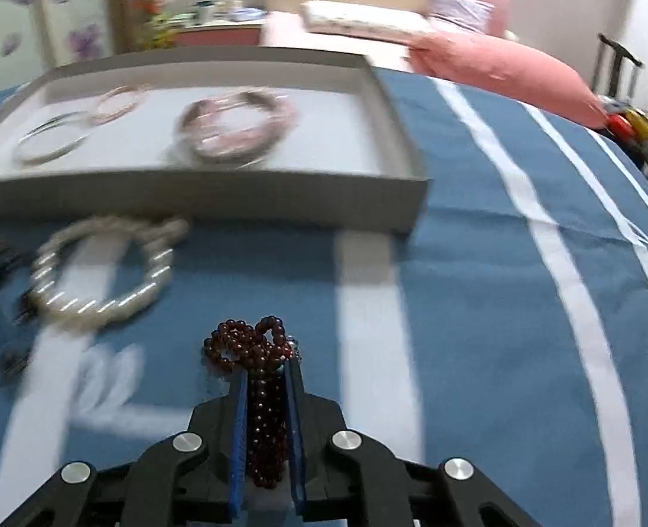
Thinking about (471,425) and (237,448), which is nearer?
(237,448)

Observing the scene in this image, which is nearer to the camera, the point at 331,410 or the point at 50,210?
the point at 331,410

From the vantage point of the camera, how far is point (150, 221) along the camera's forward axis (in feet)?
0.535

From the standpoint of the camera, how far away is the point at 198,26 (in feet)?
4.923

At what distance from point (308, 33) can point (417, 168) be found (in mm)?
1632

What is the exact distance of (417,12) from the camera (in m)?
1.728

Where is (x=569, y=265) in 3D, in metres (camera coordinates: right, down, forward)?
(0.156, -0.001, 0.191)

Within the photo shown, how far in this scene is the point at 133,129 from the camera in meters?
0.229

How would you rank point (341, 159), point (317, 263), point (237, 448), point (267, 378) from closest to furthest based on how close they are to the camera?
point (237, 448)
point (267, 378)
point (317, 263)
point (341, 159)

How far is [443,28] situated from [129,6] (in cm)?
174.1

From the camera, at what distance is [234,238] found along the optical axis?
168 mm

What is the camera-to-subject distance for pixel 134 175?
0.468 ft

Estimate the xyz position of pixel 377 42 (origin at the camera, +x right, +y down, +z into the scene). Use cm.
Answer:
(28.2, -101.5, 146.0)

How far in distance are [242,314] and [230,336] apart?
0.056ft

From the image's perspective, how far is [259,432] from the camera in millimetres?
100

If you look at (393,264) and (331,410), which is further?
(393,264)

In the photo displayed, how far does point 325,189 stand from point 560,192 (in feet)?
0.714

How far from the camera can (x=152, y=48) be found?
1629 mm

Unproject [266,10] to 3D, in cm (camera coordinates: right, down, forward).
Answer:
(-26.5, -144.0, 169.0)

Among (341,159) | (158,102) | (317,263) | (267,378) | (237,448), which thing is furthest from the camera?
(158,102)

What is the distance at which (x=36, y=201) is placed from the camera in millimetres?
147

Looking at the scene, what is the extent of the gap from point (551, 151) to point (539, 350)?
25.3 cm

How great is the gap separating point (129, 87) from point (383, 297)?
0.295 meters
